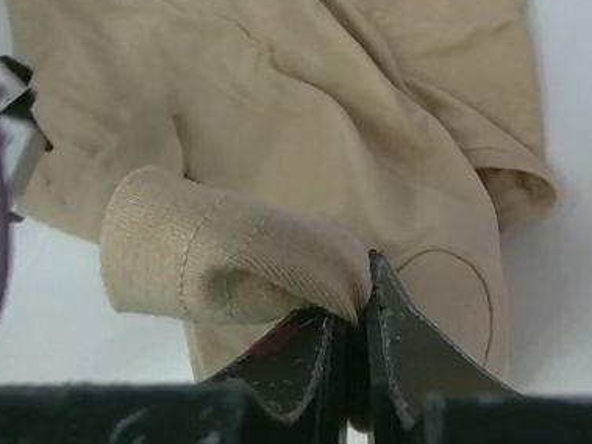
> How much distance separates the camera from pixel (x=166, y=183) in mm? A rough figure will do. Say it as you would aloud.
one hundred fifteen millimetres
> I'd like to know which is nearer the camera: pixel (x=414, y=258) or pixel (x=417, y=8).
pixel (x=414, y=258)
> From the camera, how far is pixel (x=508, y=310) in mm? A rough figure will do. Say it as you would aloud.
three hundred seventy-nine millimetres
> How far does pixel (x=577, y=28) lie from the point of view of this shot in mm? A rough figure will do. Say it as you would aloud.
three hundred ninety-two millimetres
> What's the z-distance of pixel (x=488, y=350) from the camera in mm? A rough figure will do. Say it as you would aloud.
three hundred fifty millimetres
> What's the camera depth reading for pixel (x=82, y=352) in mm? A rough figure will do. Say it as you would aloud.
five hundred five millimetres
